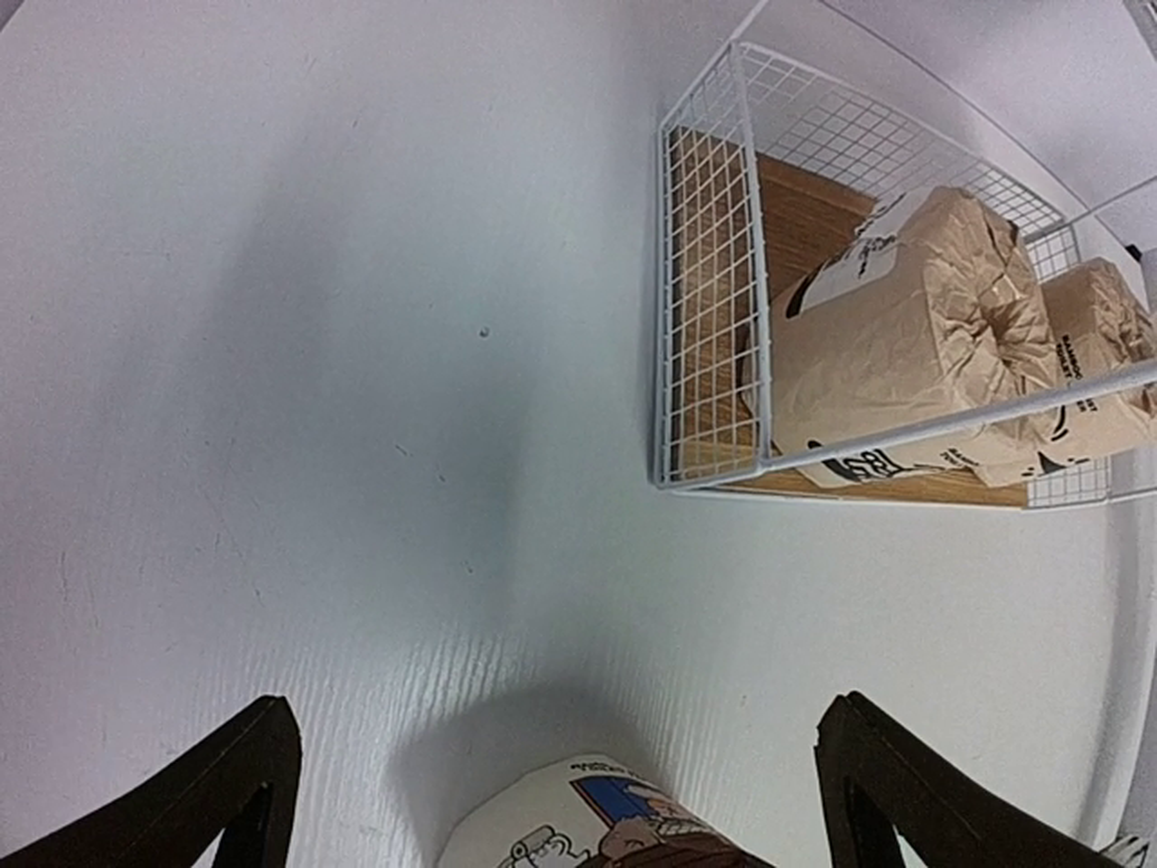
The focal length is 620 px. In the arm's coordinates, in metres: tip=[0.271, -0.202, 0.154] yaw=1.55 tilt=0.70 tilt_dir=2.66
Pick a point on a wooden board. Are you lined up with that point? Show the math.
Wooden board: pixel (814, 216)
Where the gripper would land if lowered vertically: (428, 616)
Gap right in the picture ≈ 0.206 m
Gap up in the picture ≈ 0.209 m
Picture right, in the arm's axes = (cos(yaw), sin(yaw)) = (cos(1.55), sin(1.55)) = (0.021, 1.000)
Picture up, in the arm's axes = (-sin(yaw), cos(yaw)) = (-1.000, 0.021)
Move = gap right × picture right + gap up × picture up = 0.206 × (0.021, 1.000) + 0.209 × (-1.000, 0.021) = (-0.205, 0.210) m
New position = tip + move = (0.271, -0.202) + (-0.205, 0.210) = (0.066, 0.008) m
Distance to move = √((-0.205)² + 0.210²) = 0.293 m
Lined up (within 0.02 m)? 0.293 ≥ 0.02, so no
